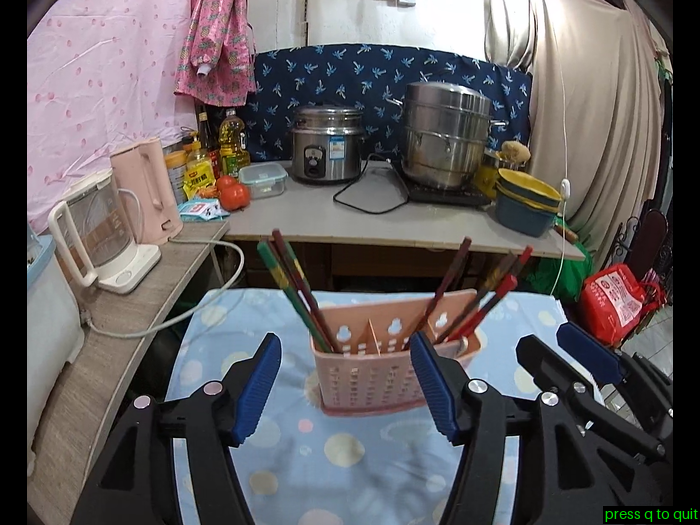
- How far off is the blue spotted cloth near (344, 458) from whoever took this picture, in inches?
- 9.7 inches
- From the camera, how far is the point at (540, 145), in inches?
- 30.8 inches
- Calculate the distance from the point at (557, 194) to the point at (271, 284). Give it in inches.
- 38.0 inches
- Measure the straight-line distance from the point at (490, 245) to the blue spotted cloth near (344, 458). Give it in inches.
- 22.6 inches
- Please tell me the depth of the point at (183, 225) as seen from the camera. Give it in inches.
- 22.3 inches
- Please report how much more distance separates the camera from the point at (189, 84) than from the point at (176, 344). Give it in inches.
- 4.2 inches
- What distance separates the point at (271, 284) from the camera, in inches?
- 32.4 inches
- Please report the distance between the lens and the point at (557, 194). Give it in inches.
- 23.7 inches
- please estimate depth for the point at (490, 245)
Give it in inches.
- 23.5 inches
